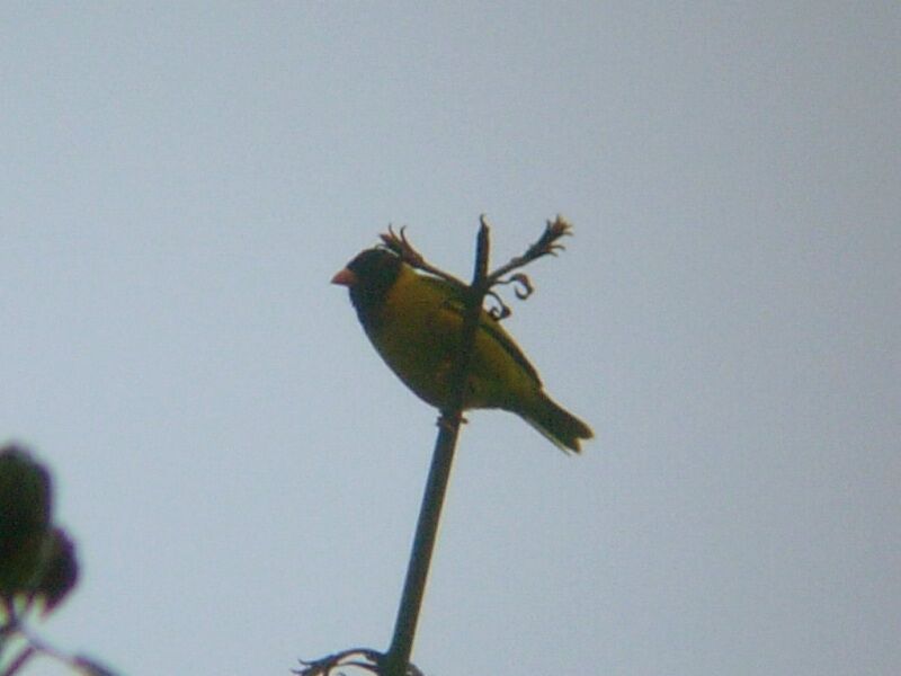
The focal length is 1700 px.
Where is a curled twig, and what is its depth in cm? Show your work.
Position in the image: (413, 255)
Endpoints: (382, 233), (464, 287)
Apparent size = √((464 − 382)² + (287 − 233)²) = 98 px
Physical size ≈ 4.1 cm
Depth = focal length × physical size / apparent size = 1700 × 4.1 / 98 = 71.1 cm
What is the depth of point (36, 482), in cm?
59.2
